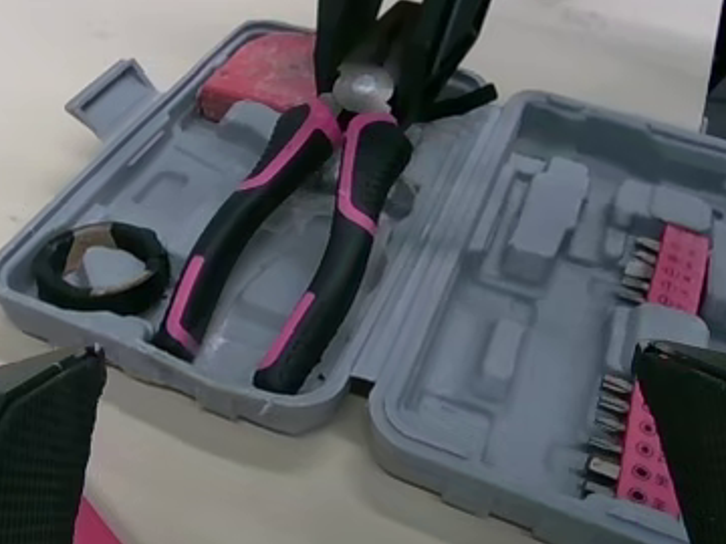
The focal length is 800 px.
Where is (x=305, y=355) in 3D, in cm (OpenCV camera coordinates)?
(-1.7, 2.5, 23.0)

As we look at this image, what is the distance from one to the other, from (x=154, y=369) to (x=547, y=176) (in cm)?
16.7

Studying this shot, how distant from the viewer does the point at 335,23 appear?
0.277 metres

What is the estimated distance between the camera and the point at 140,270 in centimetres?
26.3

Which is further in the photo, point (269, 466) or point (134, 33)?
point (134, 33)

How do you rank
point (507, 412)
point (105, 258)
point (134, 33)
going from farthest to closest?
point (134, 33), point (105, 258), point (507, 412)

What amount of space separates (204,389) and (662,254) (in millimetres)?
165

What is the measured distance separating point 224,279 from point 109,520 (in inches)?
3.27

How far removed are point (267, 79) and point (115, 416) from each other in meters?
0.167

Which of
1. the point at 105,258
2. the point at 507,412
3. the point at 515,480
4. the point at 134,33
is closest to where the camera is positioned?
the point at 515,480

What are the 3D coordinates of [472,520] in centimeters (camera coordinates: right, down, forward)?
(3.0, 6.9, 22.1)

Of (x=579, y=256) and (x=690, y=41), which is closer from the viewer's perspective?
(x=579, y=256)

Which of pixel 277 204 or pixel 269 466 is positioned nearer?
pixel 269 466

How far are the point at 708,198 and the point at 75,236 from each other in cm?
24.9

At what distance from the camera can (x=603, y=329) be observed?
26.8cm

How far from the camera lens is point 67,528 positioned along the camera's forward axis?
8.6 cm

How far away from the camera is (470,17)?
0.268m

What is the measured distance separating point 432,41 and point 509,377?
0.113 m

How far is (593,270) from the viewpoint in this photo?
0.287 m

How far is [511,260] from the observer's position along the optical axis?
28.1 centimetres

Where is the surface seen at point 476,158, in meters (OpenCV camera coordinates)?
(0.043, -0.044, 0.316)

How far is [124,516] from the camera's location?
211 mm

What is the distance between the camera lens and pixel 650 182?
34.3cm
